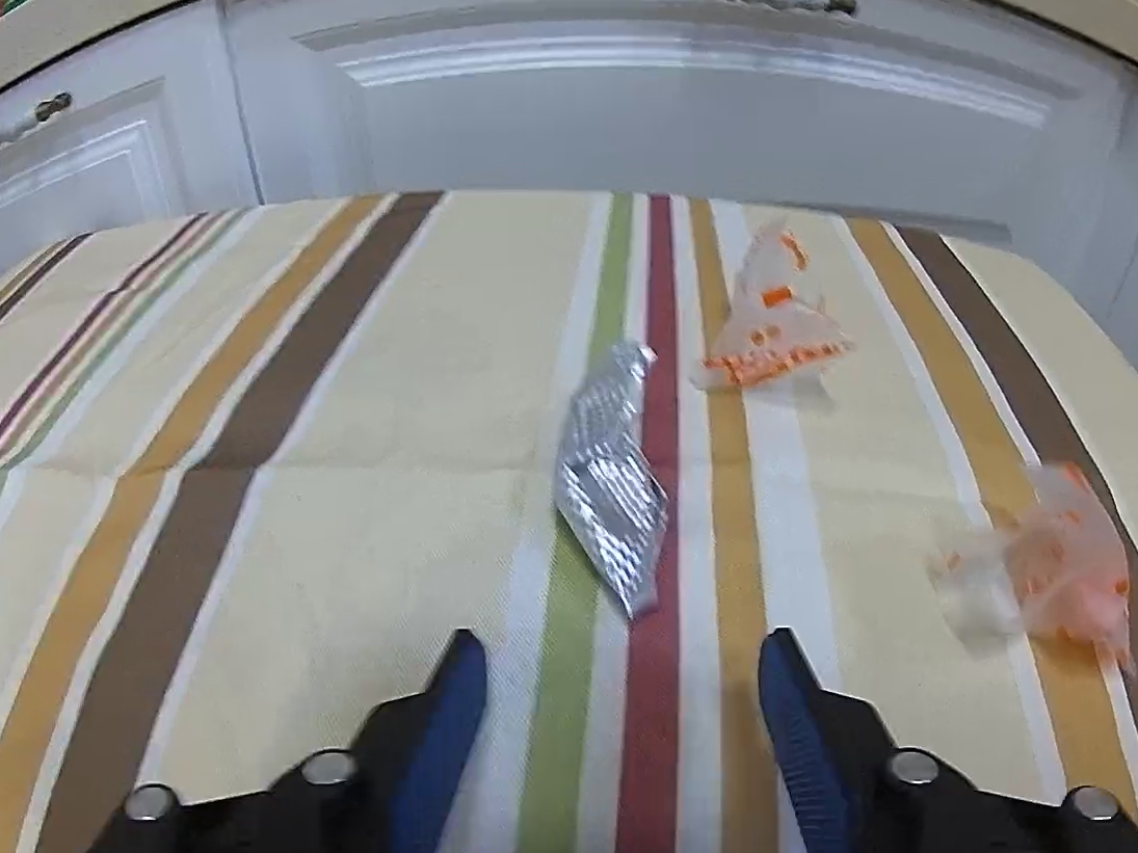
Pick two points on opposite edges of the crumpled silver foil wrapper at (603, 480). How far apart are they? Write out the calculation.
Actual span ≈ 2.6 cm
Opposite edges: (555, 484), (654, 476)
Span in the image = √((654 - 555)² + (484 - 476)²) = 99 px
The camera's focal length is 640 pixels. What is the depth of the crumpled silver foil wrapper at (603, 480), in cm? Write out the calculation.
Depth = focal length × actual span / span in the image = 640 × 2.6 / 99 = 16.8 cm
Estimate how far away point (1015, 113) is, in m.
0.43
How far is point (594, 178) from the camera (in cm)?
44.8
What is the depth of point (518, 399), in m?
0.20
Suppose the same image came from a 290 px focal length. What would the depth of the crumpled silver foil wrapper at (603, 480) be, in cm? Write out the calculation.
Depth = focal length × actual span / span in the image = 290 × 2.6 / 99 = 7.6 cm
